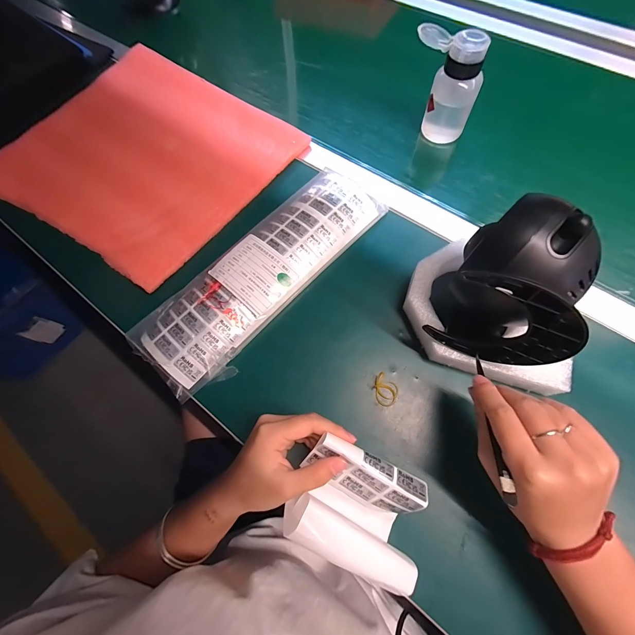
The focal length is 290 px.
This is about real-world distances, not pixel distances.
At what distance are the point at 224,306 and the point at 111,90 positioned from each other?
0.46 m

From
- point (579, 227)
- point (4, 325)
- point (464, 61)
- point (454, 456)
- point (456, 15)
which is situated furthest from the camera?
point (4, 325)

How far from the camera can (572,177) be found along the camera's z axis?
43.6 cm

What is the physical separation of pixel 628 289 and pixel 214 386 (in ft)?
1.63

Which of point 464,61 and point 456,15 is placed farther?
point 456,15

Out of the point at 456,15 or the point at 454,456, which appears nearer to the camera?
the point at 454,456

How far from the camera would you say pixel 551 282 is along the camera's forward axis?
0.22 metres

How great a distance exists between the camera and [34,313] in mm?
993

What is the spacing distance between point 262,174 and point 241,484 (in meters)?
0.41

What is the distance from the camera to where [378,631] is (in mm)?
246

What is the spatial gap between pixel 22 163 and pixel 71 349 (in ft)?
3.09

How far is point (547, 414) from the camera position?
0.21 meters

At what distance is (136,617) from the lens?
0.656ft

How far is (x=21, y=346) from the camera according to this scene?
101.0 centimetres

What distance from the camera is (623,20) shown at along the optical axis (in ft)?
2.79

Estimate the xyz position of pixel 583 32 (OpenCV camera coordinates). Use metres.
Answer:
(0.459, -0.491, 0.508)

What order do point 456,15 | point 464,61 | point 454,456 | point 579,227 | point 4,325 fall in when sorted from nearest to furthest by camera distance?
point 579,227, point 454,456, point 464,61, point 456,15, point 4,325

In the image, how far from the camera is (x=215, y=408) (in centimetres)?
32.9

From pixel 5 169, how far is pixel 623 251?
88.0 centimetres

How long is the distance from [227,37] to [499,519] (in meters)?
1.07

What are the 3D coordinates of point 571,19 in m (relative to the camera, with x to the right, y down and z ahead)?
(0.460, -0.539, 0.533)

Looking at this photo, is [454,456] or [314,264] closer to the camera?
[454,456]

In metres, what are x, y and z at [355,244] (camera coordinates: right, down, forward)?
(0.051, -0.097, 0.389)
